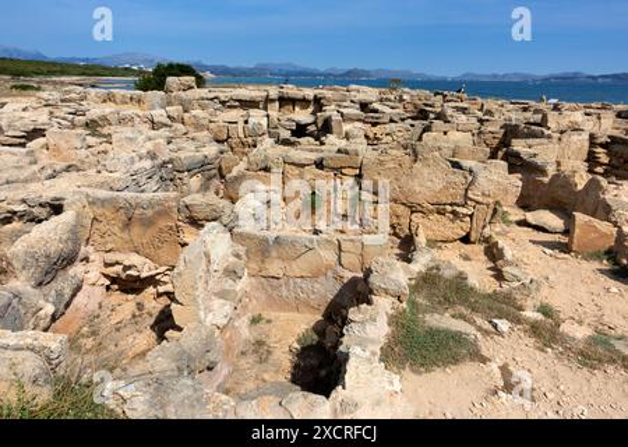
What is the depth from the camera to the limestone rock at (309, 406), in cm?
334.0
